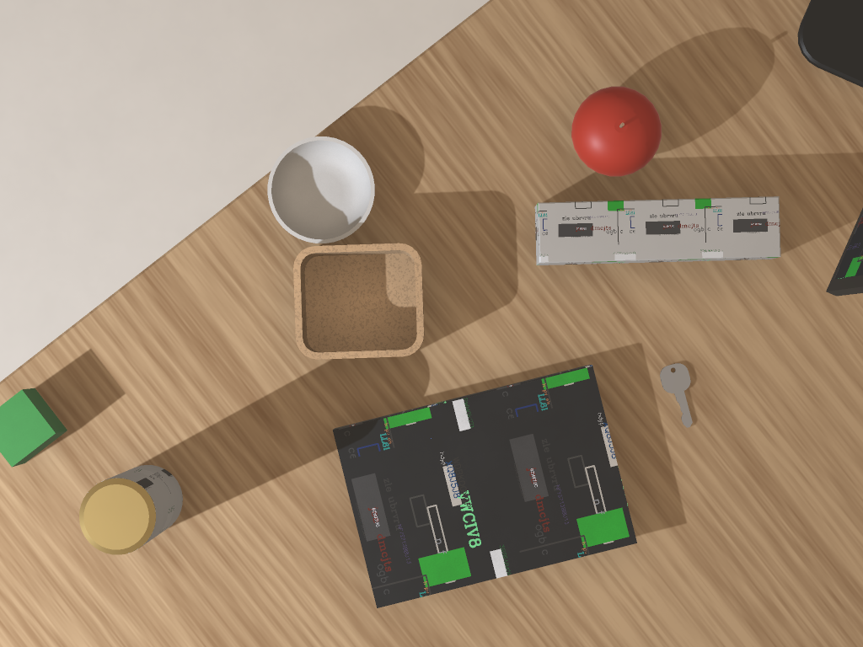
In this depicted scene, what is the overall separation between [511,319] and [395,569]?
209 millimetres

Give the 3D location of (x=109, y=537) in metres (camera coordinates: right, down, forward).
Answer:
(-0.222, 0.147, 1.158)

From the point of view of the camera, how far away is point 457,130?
129.6cm

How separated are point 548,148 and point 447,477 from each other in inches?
10.37

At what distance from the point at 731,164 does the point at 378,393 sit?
32.3 cm

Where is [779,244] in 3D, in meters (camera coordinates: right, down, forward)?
(0.260, -0.059, 1.256)

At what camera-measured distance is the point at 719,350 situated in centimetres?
129.4

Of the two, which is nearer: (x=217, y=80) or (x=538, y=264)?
(x=538, y=264)

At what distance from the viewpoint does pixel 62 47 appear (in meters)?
2.12

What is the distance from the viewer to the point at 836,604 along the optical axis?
129.1 centimetres

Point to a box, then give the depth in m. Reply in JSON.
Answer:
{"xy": [657, 231], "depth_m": 1.256}

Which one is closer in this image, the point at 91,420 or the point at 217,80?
the point at 91,420

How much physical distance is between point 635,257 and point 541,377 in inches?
4.51

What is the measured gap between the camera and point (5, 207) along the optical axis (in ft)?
6.94

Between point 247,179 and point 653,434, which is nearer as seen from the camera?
point 653,434

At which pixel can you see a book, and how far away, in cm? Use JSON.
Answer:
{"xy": [485, 486], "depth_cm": 126.9}

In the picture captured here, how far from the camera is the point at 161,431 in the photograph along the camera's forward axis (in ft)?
4.24

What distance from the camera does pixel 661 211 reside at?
125.6 cm

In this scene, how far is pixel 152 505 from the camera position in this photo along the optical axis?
3.810ft
